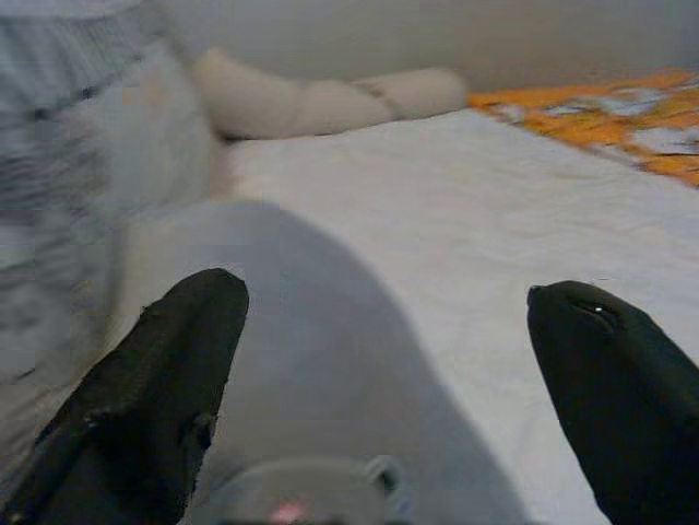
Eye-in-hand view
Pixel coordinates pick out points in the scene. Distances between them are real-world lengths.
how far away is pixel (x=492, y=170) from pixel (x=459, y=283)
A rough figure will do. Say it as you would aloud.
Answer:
thirty-nine centimetres
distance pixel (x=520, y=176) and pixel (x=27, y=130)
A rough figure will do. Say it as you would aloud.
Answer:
seventy-six centimetres
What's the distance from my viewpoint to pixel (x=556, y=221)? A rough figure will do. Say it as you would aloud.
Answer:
sixty-eight centimetres
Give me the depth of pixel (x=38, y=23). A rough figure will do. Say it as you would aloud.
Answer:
thirty-two centimetres
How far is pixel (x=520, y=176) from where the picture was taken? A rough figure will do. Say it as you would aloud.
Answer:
eighty-three centimetres
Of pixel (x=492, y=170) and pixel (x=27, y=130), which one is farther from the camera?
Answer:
pixel (x=492, y=170)
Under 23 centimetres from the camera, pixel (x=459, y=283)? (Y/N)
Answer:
N
